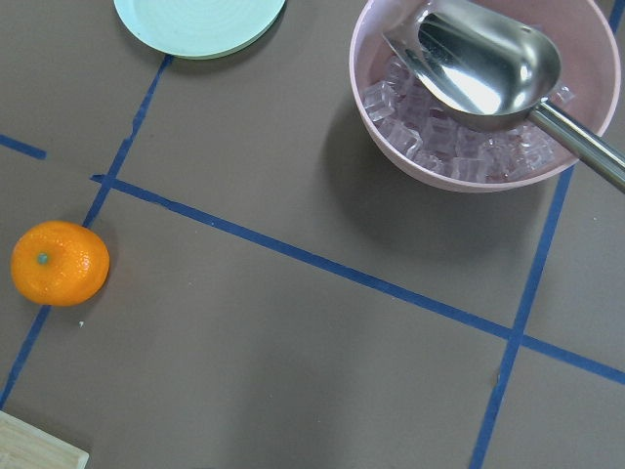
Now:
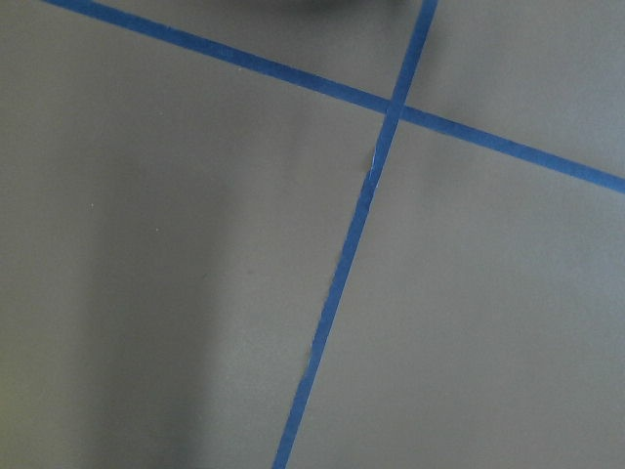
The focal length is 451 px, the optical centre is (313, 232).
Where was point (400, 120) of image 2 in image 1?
[521, 346]
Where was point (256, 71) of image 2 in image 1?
[404, 301]
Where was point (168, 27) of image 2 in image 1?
[341, 266]
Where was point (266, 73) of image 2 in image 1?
[412, 303]
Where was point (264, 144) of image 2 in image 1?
[408, 357]
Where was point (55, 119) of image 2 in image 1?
[251, 326]
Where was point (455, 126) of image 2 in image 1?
[567, 354]
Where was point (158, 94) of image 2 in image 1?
[329, 313]
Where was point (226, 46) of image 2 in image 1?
[382, 281]
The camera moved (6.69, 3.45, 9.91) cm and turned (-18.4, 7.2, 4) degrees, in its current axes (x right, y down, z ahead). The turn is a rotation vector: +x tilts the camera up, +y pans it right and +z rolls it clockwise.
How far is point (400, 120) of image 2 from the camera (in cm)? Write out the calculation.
In image 1: (521, 346)
Lens distortion: small
Without the rotation = (521, 346) rotated by (18.4, -7.2, -4) degrees = (454, 185)
Parallax in y = 185 - 120 = 65 px
Pixels from centre = 185 - 232 = -47 px
Depth = (focal length * move down - pixels from centre * move ahead) / parallax = (451 * 3.45 - (-47) * 9.91) / 65 = (1555.95 - (-465.77)) / 65 = 2021.72 / 65 = 31.1 cm
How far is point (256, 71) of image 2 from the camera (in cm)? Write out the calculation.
In image 1: (404, 301)
Lens distortion: small
Without the rotation = (404, 301) rotated by (18.4, -7.2, -4) degrees = (345, 150)
Parallax in x = 345 - 256 = 89 px
Pixels from centre = 345 - 313 = 32 px
Depth = (focal length * move right - pixels from centre * move ahead) / parallax = (451 * 6.69 - 32 * 9.91) / 89 = (3017.19 - 317.12) / 89 = 2700.07 / 89 = 30.3 cm
